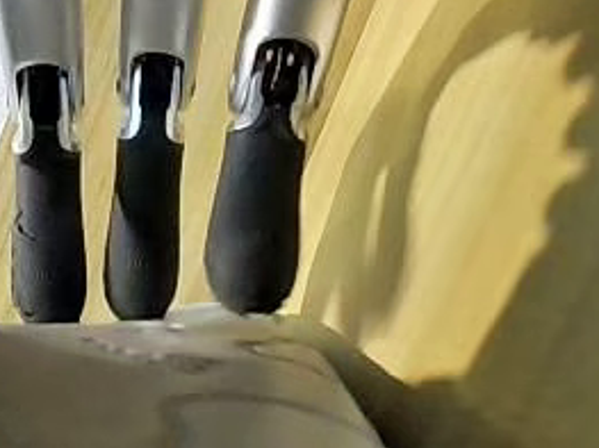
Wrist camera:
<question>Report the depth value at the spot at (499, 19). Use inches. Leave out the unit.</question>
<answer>4.6</answer>
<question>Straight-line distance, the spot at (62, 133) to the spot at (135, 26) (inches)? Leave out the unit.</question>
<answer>1.0</answer>
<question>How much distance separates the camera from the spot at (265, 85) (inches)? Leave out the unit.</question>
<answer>5.0</answer>
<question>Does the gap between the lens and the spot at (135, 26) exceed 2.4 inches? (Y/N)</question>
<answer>Y</answer>
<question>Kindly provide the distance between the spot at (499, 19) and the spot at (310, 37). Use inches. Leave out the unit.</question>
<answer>1.1</answer>
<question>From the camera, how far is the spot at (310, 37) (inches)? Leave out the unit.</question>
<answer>4.7</answer>
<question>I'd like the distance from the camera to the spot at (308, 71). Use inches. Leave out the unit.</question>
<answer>5.0</answer>
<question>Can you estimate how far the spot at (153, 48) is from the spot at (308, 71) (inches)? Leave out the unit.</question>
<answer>1.2</answer>
